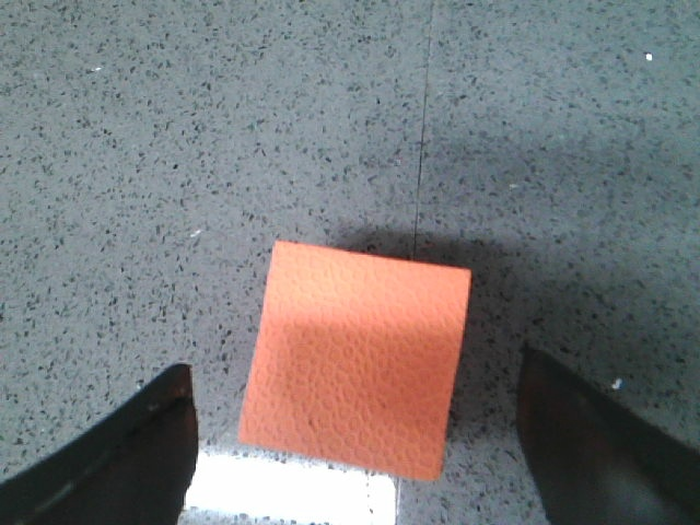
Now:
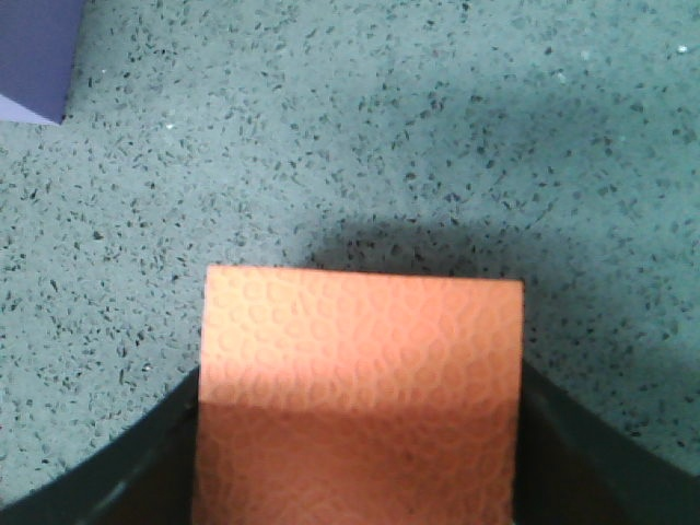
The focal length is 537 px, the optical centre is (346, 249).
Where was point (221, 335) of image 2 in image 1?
moved
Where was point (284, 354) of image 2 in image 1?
moved
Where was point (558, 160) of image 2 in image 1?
[11, 141]
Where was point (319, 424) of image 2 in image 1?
moved
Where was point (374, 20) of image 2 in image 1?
out of view
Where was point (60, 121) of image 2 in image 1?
out of view
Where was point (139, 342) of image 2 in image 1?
out of view
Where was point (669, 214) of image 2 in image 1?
[67, 172]
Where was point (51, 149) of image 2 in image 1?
out of view
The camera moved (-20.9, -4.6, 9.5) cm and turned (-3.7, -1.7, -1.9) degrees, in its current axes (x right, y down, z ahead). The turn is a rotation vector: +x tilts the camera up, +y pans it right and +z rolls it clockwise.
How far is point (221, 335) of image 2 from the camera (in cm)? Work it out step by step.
Same point in image 1: it moved, so can't triangulate
Depth by eye: about 9.7 cm
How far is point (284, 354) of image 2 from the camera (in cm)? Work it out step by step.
Same point in image 1: it moved, so can't triangulate
Depth by eye: about 9.5 cm
